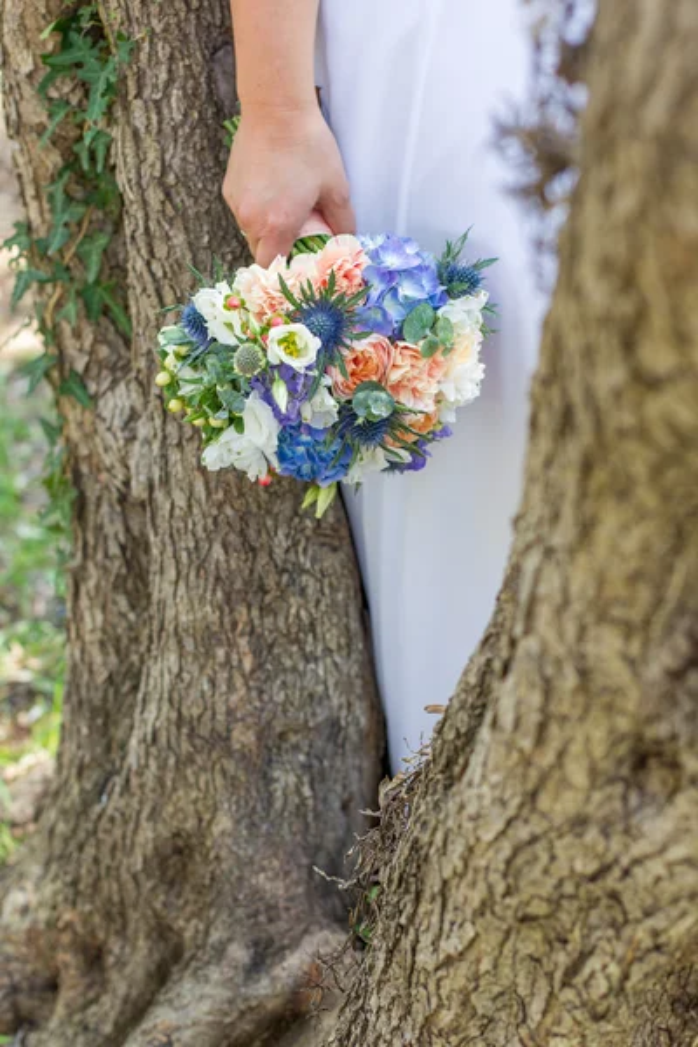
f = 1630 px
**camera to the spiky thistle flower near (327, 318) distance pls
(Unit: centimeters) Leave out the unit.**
115.6

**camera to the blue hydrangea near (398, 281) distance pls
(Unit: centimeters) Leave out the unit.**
117.1

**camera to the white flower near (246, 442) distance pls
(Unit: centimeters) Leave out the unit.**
118.4

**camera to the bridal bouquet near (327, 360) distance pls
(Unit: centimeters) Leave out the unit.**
115.9

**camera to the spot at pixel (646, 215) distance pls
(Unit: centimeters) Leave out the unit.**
78.0

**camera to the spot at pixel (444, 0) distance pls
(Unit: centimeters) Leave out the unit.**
118.0

